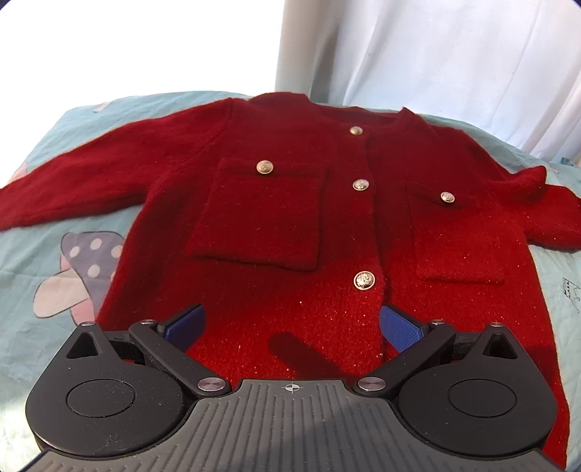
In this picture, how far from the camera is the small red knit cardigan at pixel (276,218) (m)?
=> 0.25 meters
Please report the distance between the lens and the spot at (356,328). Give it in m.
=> 0.19 meters
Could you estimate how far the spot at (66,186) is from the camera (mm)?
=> 268 millimeters
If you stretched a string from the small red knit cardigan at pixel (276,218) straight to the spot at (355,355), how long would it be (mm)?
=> 138 millimeters
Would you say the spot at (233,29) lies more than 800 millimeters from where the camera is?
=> no
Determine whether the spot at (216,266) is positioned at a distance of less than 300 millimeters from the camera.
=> yes
